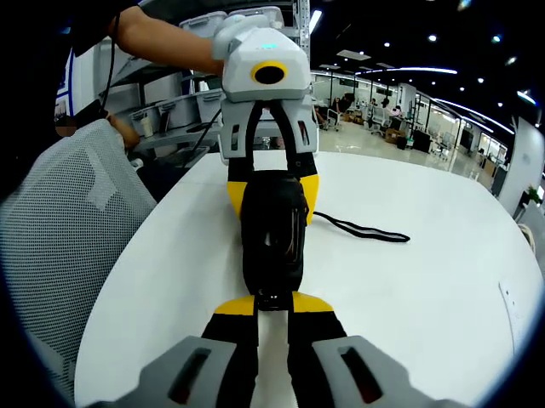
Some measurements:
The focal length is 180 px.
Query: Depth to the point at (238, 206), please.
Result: 6.1 inches
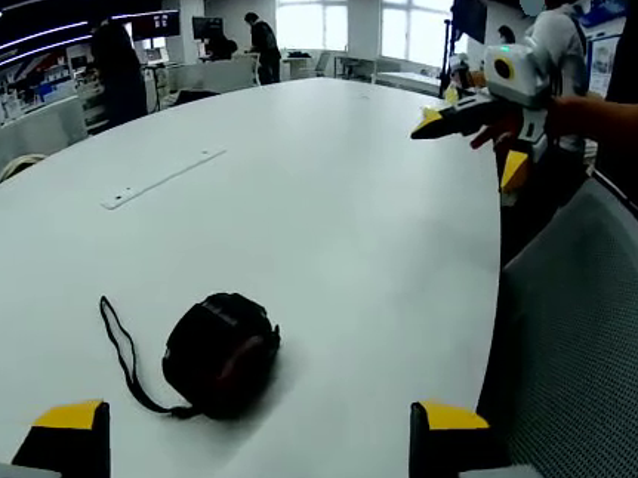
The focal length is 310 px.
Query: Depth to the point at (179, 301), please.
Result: 11.6 inches
